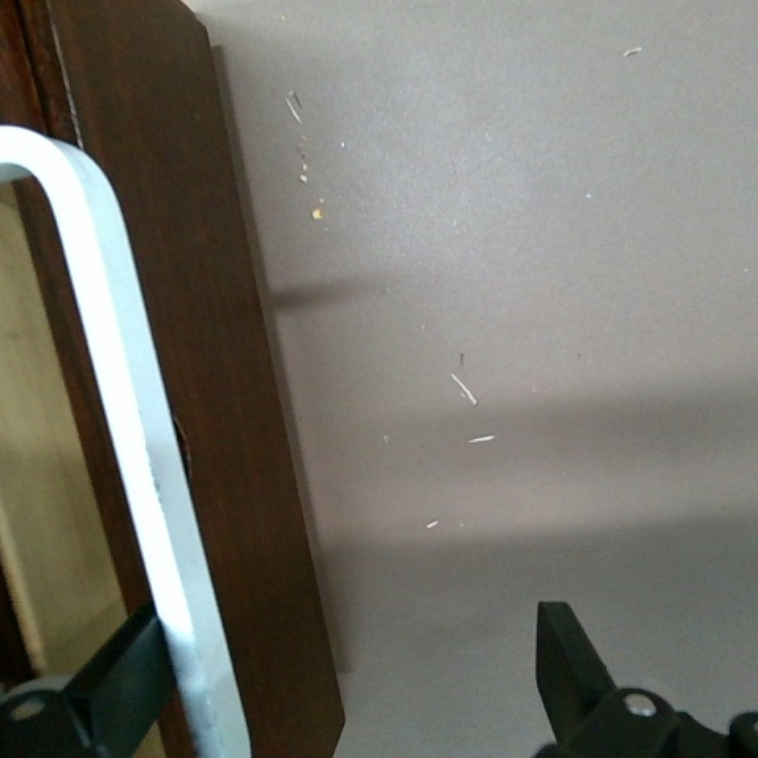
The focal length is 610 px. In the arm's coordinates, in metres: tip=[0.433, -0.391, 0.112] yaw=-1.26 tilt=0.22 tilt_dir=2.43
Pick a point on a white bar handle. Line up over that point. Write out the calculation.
White bar handle: at (123, 395)
Going straight down, the gripper lands at: (422, 470)
Offset right in the picture: about -0.039 m
Offset up in the picture: about 0.067 m
Picture right, in the arm's axes = (cos(yaw), sin(yaw)) = (cos(-1.26), sin(-1.26)) = (0.306, -0.952)
Picture up, in the arm's axes = (-sin(yaw), cos(yaw)) = (0.952, 0.306)
Move = offset right * picture right + offset up * picture up = -0.039 * (0.306, -0.952) + 0.067 * (0.952, 0.306) = (0.052, 0.058) m
Goal = tip + move = (0.433, -0.391) + (0.052, 0.058) = (0.485, -0.333) m
Length of the move = sqrt(0.052^2 + 0.058^2) = 0.078 m
Lined up before moving (within 0.02 m)? 0.078 >= 0.02, so no
